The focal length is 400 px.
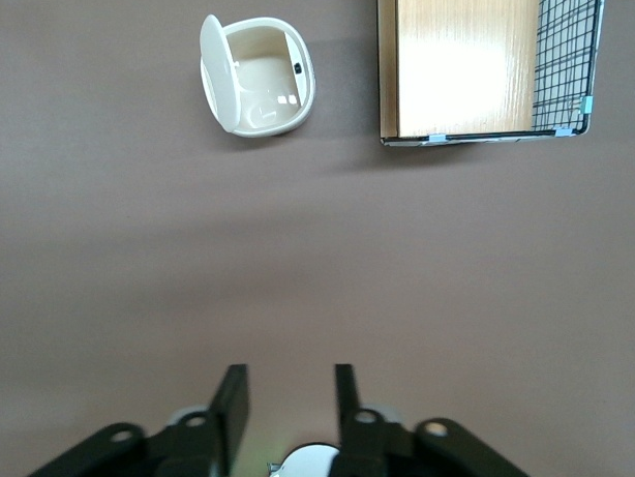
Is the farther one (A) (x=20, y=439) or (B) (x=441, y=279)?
(A) (x=20, y=439)

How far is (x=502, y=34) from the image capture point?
43.7cm

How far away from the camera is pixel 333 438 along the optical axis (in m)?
0.746

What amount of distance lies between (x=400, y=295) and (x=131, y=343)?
482 mm

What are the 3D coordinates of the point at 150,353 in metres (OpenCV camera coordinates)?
(-0.299, 0.206, 0.712)

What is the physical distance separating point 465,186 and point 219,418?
605 mm

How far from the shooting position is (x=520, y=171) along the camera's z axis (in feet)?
2.074

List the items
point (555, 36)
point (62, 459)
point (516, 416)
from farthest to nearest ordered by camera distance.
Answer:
point (516, 416), point (555, 36), point (62, 459)

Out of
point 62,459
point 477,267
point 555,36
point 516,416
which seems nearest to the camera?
point 62,459

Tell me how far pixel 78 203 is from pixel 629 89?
889mm

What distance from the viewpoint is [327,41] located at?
1.940 ft

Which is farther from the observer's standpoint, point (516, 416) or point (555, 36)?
point (516, 416)

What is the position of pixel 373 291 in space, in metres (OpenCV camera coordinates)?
(0.096, 0.090, 0.681)

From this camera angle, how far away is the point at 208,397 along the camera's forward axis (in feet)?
2.397

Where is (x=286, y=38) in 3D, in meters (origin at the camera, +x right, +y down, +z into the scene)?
(-0.036, -0.233, 0.461)

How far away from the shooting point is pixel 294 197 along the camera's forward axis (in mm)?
646

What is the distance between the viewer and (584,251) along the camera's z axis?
0.662 meters

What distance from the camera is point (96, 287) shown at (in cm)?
68.5

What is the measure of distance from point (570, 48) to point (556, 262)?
15.22 inches

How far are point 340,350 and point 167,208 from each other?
38.3cm

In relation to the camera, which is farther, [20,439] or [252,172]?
[20,439]

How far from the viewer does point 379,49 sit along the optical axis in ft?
1.932

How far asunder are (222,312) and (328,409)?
0.264 m
